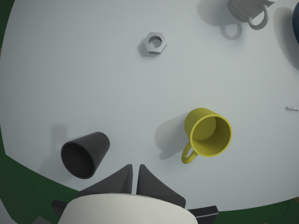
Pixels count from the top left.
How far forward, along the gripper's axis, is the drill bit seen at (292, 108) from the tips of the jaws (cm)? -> 14.2
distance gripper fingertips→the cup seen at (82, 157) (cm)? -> 21.5
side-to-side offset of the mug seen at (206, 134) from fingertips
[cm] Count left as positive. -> -12.5
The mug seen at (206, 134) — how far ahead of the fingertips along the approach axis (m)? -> 0.164
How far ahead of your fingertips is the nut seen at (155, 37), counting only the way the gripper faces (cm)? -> 19.4
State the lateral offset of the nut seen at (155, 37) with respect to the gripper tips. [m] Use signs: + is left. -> -0.022
